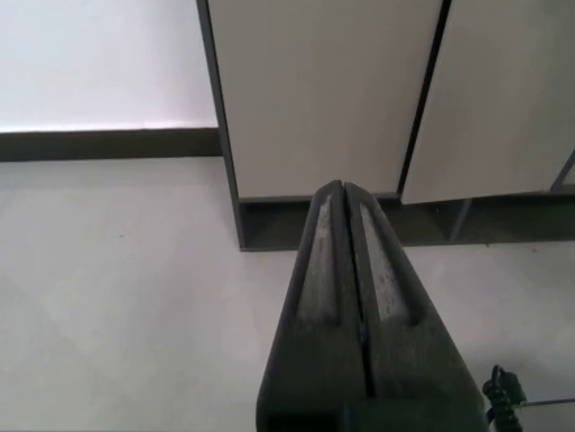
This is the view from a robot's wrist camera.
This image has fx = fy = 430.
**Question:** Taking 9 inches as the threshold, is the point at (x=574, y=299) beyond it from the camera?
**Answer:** yep

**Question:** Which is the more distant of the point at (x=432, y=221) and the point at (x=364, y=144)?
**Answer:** point at (x=432, y=221)

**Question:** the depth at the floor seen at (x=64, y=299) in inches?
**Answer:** 21.6

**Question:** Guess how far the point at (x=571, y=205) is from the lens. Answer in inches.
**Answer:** 24.8

